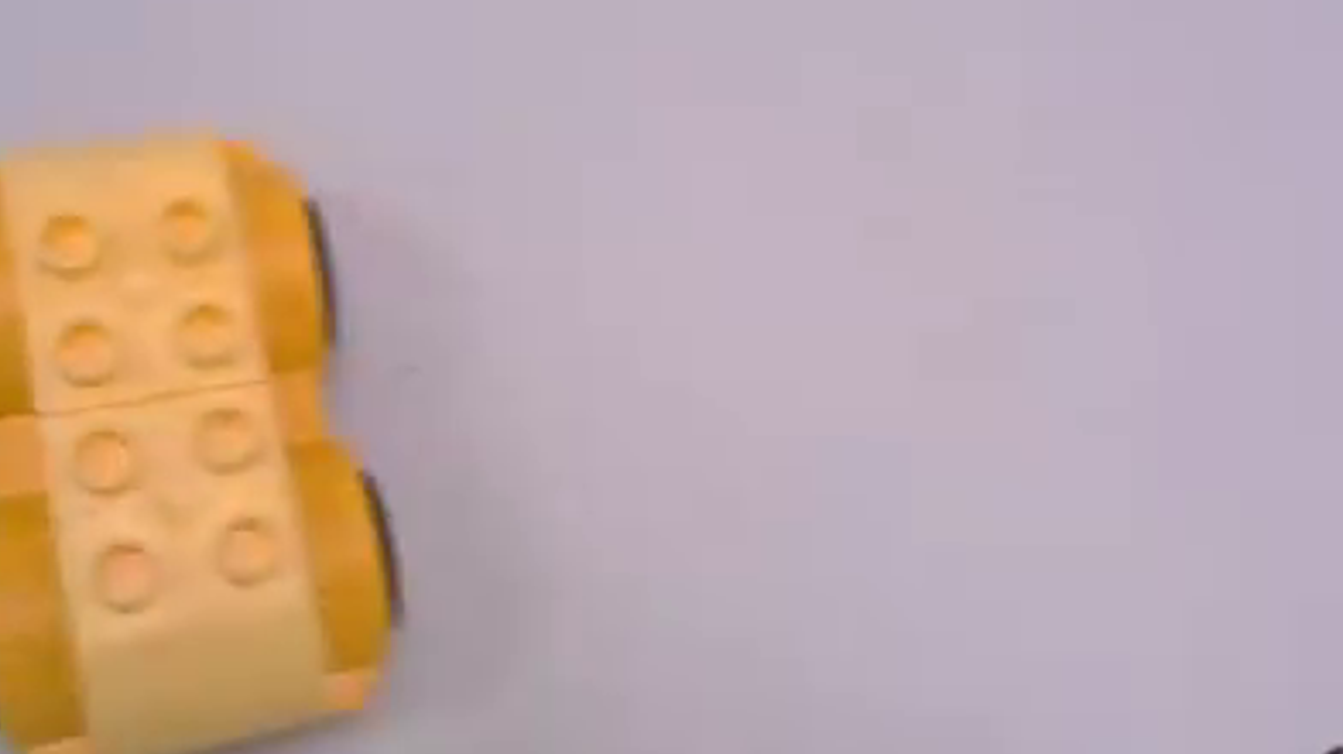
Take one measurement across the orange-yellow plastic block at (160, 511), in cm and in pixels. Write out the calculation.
Real span ≈ 8.9 cm
Opposite edges: (84, 148), (210, 745)
Apparent span = √((210 - 84)² + (745 - 148)²) = 610 px
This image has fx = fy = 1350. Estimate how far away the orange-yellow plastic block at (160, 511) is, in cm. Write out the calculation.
Distance from the camera = focal length × real span / apparent span = 1350 × 8.9 / 610 = 19.7 cm
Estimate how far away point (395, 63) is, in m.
0.262
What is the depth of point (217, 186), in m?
0.200
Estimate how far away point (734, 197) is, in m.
0.277
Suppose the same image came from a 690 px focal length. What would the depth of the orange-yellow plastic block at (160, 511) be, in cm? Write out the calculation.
Distance from the camera = focal length × real span / apparent span = 690 × 8.9 / 610 = 10.1 cm
